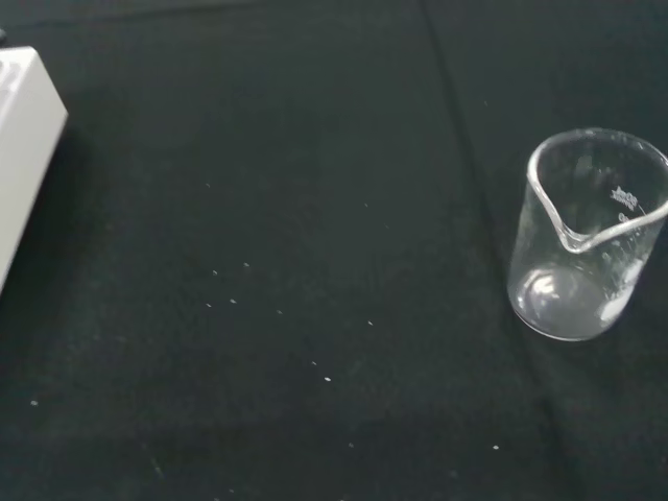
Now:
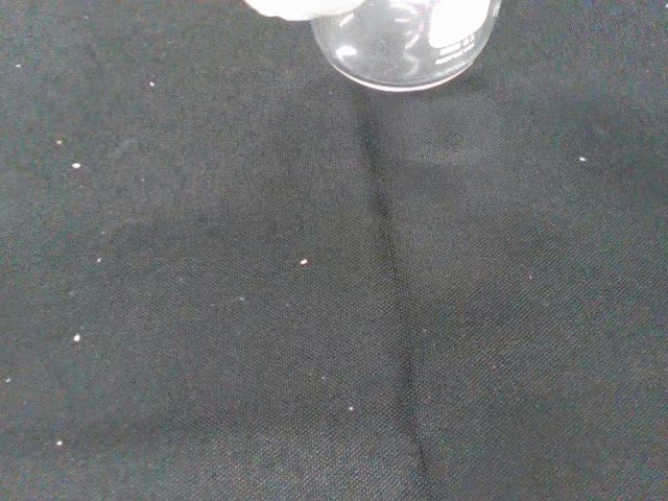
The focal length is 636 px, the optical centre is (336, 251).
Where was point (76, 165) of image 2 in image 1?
[327, 379]
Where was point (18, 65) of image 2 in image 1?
[280, 311]
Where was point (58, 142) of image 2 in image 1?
[313, 363]
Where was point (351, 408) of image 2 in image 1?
out of view
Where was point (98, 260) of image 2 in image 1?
[351, 445]
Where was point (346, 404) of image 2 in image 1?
out of view
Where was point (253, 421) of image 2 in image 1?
out of view
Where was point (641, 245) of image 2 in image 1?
out of view
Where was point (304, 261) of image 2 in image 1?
[495, 447]
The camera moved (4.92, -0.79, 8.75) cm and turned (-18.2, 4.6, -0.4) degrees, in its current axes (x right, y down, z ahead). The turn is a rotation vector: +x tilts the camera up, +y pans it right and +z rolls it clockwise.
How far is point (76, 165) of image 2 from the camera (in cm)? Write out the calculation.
In image 1: (327, 379)
Lens distortion: small
Corrected for the turn = (327, 379) rotated by (18.2, -4.6, 0.4) degrees = (276, 175)
Parallax in x = 276 − 76 = 200 px
Pixels from centre = 276 − 336 = -60 px
Depth = (focal length × move right − pixels from centre × move ahead) / parallax = (636 × 4.92 − (-60) × 8.75) / 200 = (3129.12 − (-525)) / 200 = 3654.12 / 200 = 18.3 cm
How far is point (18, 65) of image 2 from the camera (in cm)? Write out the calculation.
In image 1: (280, 311)
Lens distortion: small
Corrected for the turn = (280, 311) rotated by (18.2, -4.6, 0.4) degrees = (226, 105)
Parallax in x = 226 − 18 = 208 px
Pixels from centre = 226 − 336 = -110 px
Depth = (focal length × move right − pixels from centre × move ahead) / parallax = (636 × 4.92 − (-110) × 8.75) / 208 = (3129.12 − (-962.5)) / 208 = 4091.62 / 208 = 19.7 cm
